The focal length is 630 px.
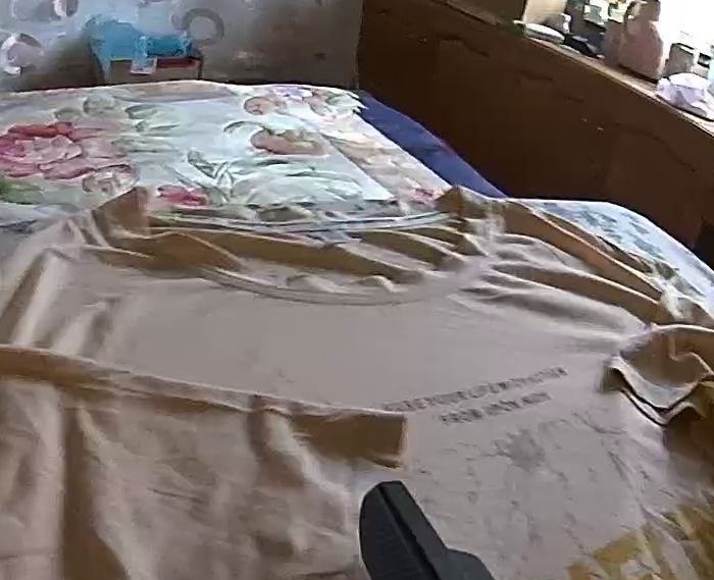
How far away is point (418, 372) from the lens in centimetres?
27.1

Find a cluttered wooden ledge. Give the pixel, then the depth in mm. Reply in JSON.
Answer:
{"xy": [640, 108], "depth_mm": 1425}

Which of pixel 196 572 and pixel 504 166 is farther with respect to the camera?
pixel 504 166

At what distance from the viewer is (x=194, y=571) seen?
0.543 feet

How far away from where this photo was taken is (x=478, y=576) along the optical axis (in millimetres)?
86

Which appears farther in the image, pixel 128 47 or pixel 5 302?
pixel 128 47

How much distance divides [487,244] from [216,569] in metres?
0.268

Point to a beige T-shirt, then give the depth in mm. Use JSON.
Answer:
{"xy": [181, 465], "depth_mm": 196}

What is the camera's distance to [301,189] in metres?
1.026

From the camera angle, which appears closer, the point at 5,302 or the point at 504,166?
the point at 5,302

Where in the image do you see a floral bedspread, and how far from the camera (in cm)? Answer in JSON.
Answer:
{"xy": [28, 149], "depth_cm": 96.7}

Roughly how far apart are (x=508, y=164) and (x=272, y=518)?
1.740 meters

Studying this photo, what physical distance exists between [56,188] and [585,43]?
1.542 metres

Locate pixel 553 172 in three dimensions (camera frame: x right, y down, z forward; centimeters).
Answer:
(56.0, -32.0, 168.2)

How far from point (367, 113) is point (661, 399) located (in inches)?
49.93

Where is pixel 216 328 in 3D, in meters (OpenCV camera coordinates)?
(-0.059, 0.016, 0.262)

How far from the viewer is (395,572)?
0.315 feet

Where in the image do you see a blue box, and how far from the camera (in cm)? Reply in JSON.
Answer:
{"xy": [145, 52], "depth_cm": 170.0}

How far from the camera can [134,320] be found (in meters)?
0.252

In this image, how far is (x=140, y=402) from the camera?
212 mm

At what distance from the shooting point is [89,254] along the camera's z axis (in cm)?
28.0
